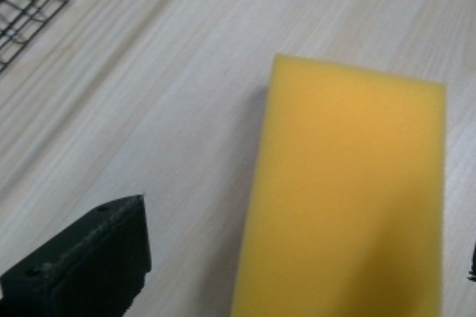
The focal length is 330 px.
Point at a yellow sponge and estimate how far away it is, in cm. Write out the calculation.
Location: (337, 305)
Opposite edges: (249, 204), (440, 233)
Apparent size = √((440 − 249)² + (233 − 204)²) = 193 px
Real size ≈ 6.9 cm
Distance = focal length × real size / apparent size = 330 × 6.9 / 193 = 11.8 cm
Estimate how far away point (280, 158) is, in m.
0.121
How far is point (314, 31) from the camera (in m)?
0.166
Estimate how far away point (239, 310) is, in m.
0.109
